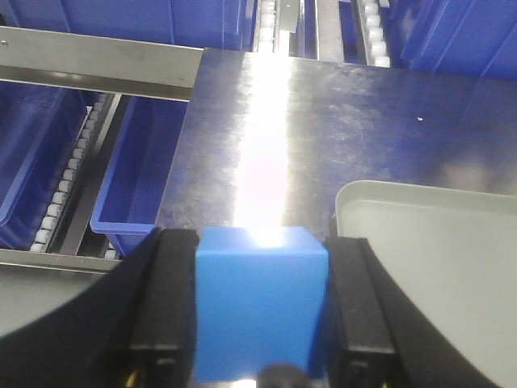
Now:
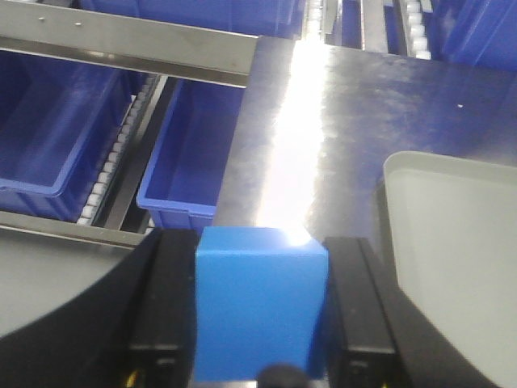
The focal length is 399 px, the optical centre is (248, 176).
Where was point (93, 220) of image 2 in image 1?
[48, 245]
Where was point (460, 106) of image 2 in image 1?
[419, 119]
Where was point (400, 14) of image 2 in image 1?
[358, 16]
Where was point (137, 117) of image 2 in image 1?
[94, 130]
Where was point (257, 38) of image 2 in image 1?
[202, 50]
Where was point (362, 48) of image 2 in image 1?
[316, 58]
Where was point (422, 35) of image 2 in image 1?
[381, 40]
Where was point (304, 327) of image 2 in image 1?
moved
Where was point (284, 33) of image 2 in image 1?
[232, 44]
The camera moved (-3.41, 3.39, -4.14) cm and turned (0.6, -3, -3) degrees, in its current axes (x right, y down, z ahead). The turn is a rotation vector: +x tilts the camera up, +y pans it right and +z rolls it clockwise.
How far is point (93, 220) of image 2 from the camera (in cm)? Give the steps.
Same point in image 1: (48, 245)
Lens distortion: small
With the camera's turn undone = (48, 245) rotated by (-0.6, 3, 3) degrees = (70, 238)
Disparity in x = 70 - 93 = -23 px
Pixels from centre = 70 - 248 = -178 px
Depth = (focal length × move right - pixels from centre × move ahead) / disparity = (399 × (-3.41) - (-178) × (-4.14)) / (-23) = (-1360.59 - 736.92) / (-23) = -2097.51 / (-23) = 91.2 cm
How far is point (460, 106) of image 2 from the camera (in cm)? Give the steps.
Same point in image 1: (419, 119)
Lens distortion: small
With the camera's turn undone = (419, 119) rotated by (-0.6, 3, 3) degrees = (447, 132)
Disparity in y = 132 - 106 = 26 px
Pixels from centre = 132 - 176 = -44 px
Depth = (focal length × move down - pixels from centre × move ahead) / disparity = (399 × 3.39 - (-44) × (-4.14)) / 26 = (1352.61 - 182.16) / 26 = 1170.45 / 26 = 45.0 cm
